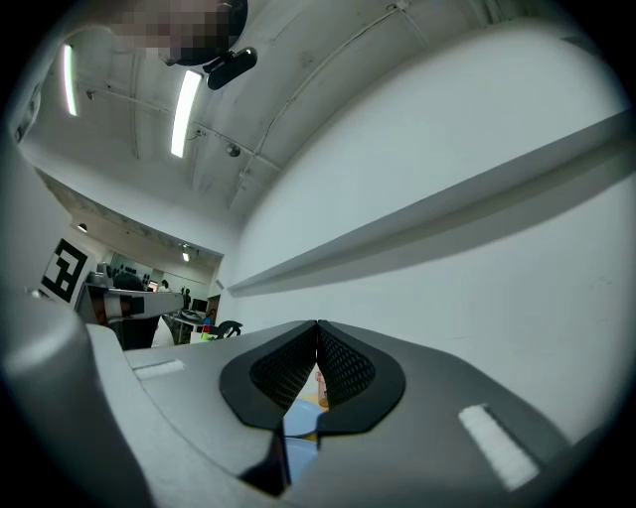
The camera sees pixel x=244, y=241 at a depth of ninety-five inches.
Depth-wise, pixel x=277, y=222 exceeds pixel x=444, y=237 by thirty-six inches.
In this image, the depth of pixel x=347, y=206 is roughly twenty-seven inches.
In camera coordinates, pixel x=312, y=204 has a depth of thirty-eight inches.
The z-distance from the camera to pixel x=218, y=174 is ninety-five inches.
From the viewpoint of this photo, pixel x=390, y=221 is twenty-one inches away.
